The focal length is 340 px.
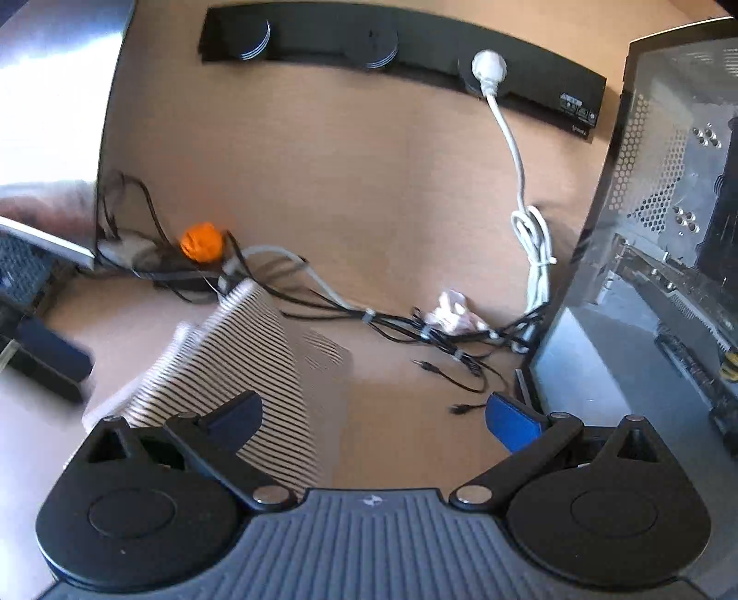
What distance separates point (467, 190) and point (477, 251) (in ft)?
0.24

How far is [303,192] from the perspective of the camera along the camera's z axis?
1.266ft

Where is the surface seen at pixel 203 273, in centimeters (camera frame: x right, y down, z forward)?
(-19.8, -4.5, 36.1)

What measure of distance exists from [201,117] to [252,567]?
475mm

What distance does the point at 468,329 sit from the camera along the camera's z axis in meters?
0.39

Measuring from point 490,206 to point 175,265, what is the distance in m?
0.39

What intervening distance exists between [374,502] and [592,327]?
0.31 meters

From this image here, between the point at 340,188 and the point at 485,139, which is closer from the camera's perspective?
the point at 485,139

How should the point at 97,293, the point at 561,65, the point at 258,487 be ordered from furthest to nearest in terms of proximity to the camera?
the point at 97,293, the point at 561,65, the point at 258,487

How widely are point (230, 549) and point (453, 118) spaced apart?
0.39 metres

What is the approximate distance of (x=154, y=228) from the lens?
433 millimetres

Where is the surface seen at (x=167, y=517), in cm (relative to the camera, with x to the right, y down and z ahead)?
(-3.5, 3.5, 4.3)

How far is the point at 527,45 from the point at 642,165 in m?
0.17

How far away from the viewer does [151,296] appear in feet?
1.22

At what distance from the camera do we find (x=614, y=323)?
303mm

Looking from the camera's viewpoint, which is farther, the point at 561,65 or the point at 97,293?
the point at 97,293

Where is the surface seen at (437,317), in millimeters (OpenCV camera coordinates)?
(75, 5, 409)

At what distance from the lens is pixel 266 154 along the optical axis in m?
0.37

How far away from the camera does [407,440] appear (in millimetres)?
288

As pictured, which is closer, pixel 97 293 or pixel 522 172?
pixel 522 172

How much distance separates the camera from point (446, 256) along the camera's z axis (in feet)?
1.31

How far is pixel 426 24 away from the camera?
0.26 m

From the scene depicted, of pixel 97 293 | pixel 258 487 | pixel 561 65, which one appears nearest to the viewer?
pixel 258 487
